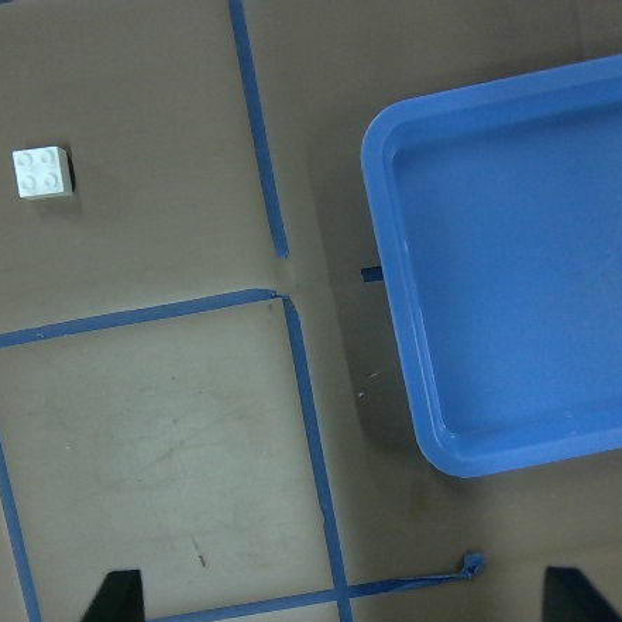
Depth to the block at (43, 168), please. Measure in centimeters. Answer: 43.7 cm
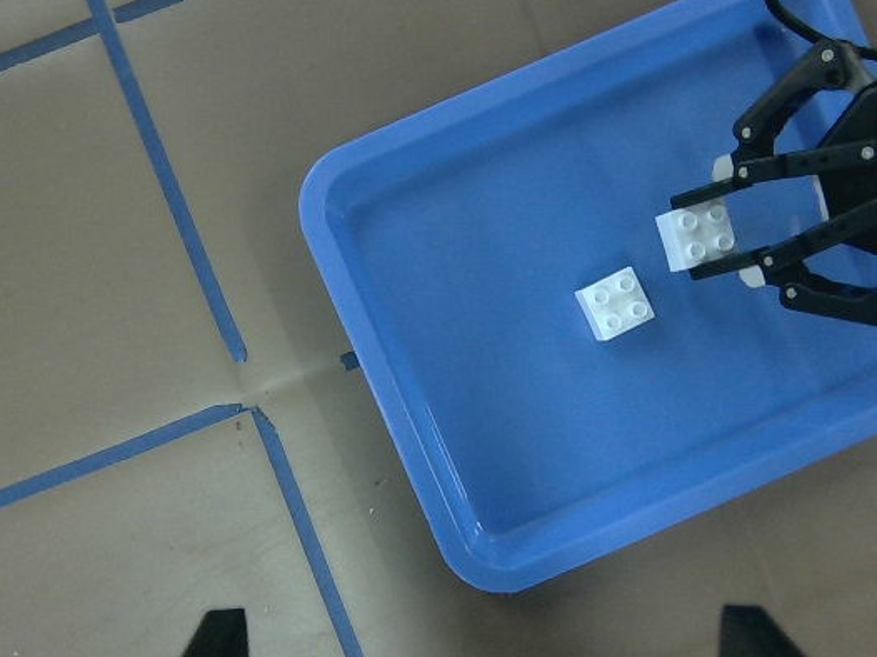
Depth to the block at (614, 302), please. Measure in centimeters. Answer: 44.3 cm
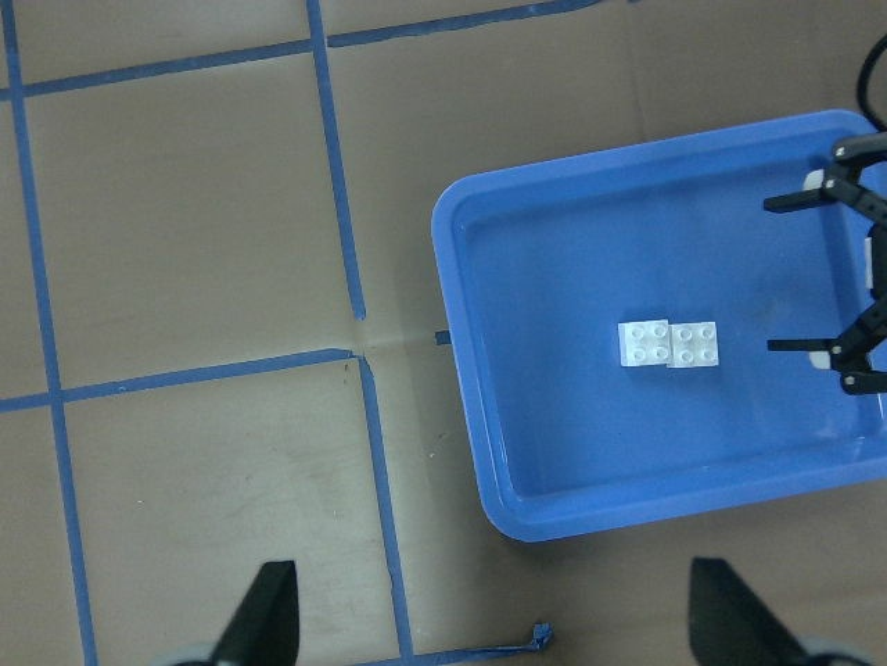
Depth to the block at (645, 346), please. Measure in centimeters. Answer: 47.0 cm
